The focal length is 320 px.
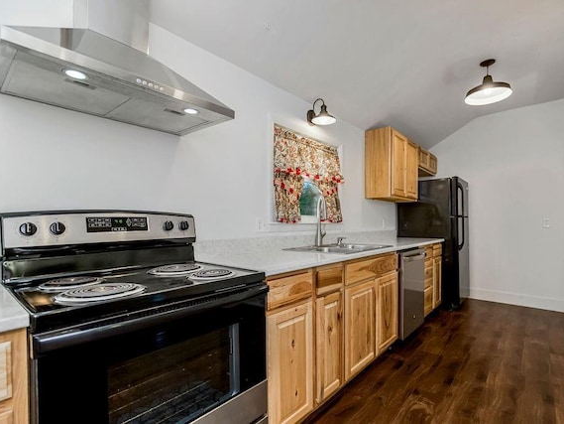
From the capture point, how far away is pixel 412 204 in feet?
13.8

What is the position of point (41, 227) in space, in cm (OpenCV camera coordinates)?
(-96, 6, 134)

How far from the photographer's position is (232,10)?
6.00ft

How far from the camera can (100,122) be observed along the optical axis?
1595 millimetres

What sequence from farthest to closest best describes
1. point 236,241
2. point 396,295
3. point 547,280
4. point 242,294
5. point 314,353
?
point 547,280 > point 396,295 > point 236,241 > point 314,353 > point 242,294

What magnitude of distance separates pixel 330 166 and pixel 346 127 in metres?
0.54

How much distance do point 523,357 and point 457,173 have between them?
275cm

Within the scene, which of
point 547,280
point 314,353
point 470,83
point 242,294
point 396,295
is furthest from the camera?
point 547,280

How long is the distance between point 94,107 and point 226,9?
909mm

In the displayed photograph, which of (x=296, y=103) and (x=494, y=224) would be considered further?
(x=494, y=224)

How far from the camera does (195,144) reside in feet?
6.51

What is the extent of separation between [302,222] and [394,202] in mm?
1976

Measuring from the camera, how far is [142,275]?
142 cm

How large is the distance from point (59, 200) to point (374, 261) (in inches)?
75.9

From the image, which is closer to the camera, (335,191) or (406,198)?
(335,191)

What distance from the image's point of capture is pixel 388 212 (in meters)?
4.13

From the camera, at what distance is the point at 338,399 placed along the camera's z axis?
79.5 inches

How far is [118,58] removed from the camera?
3.95 feet

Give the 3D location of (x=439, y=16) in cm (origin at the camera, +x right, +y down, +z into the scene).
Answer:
(109, -135, 220)

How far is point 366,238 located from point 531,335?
181cm

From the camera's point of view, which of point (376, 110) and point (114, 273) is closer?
point (114, 273)

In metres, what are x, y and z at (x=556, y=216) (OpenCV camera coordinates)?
(3.41, 0.06, 3.89)

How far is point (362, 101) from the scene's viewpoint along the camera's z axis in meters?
3.07
